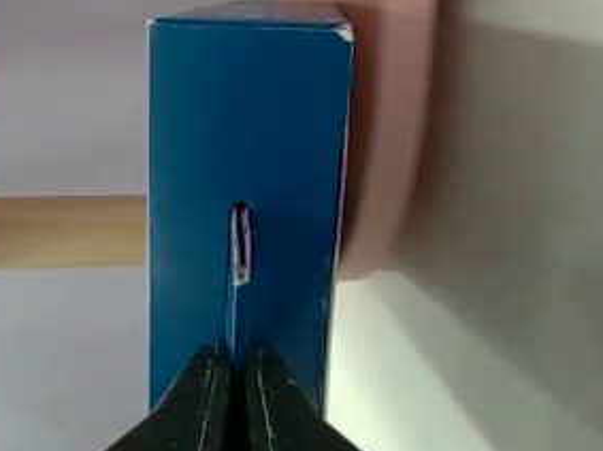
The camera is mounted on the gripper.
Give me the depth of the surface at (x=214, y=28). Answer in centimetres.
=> Roughly 14 centimetres.
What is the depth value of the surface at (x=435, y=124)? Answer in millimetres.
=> It's 292 millimetres away.
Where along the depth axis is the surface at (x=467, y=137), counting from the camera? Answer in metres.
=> Estimated at 0.27 metres.
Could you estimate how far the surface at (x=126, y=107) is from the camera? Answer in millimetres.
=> The depth is 548 millimetres.
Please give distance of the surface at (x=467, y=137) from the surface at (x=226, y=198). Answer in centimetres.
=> My estimate is 14 centimetres.
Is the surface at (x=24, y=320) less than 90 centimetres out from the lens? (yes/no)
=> yes
